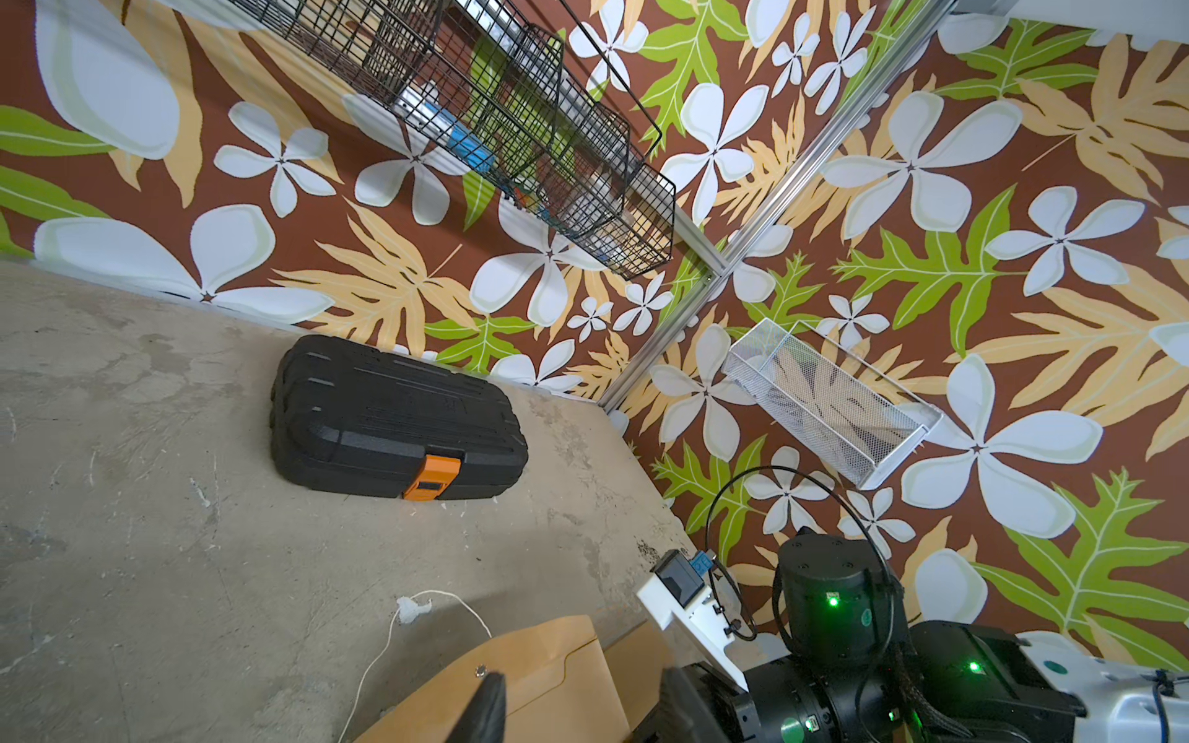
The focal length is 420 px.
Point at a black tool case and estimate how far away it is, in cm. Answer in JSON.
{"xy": [369, 411], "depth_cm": 36.2}
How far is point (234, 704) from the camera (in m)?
0.23
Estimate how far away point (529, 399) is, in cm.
71.8
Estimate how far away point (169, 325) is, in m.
0.37
